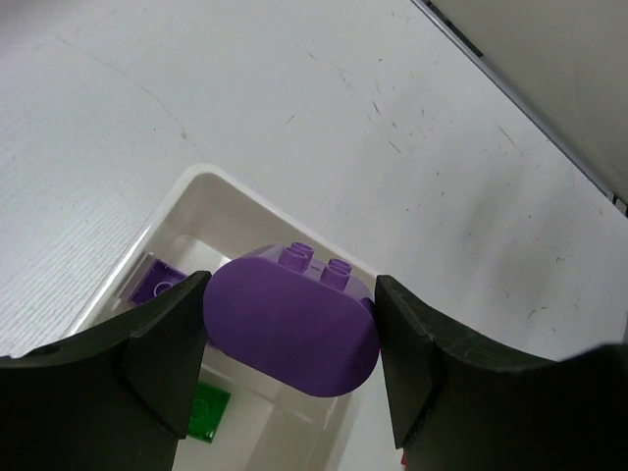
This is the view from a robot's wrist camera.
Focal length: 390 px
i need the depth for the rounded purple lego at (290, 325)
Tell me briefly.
About 129 mm from the camera.
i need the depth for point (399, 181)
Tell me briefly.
About 378 mm from the camera.
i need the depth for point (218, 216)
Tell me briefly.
About 244 mm from the camera.
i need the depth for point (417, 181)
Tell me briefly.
About 388 mm from the camera.
